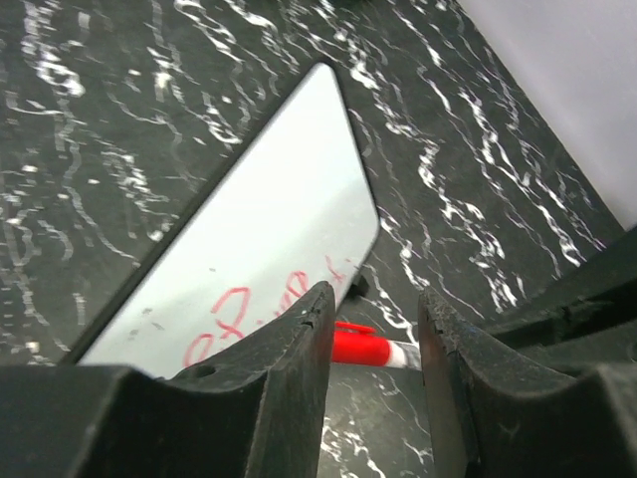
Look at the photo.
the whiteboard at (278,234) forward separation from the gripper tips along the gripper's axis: 0.11 m
